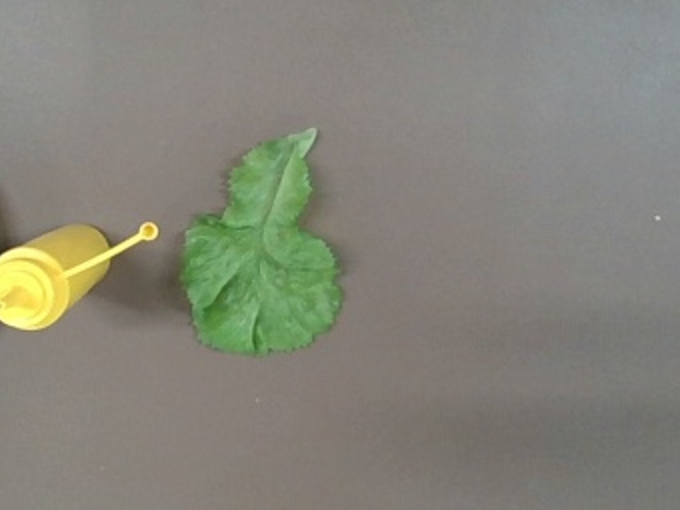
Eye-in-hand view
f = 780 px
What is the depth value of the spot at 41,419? 56.9 centimeters
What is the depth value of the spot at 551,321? 59.8 centimeters
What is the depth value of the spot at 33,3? 52.3 centimeters
